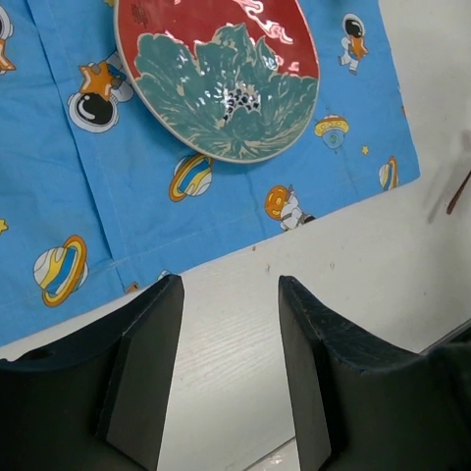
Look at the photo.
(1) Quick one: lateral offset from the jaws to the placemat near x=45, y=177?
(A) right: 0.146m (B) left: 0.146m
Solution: (B)
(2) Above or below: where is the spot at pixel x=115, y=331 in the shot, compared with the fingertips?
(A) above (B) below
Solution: (B)
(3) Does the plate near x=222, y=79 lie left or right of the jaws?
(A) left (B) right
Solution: (A)
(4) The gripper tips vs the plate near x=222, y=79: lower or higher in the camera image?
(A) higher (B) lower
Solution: (B)
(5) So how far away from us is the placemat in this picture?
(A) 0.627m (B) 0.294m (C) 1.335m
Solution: (B)
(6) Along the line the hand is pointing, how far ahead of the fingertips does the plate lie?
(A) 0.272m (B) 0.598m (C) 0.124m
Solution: (A)
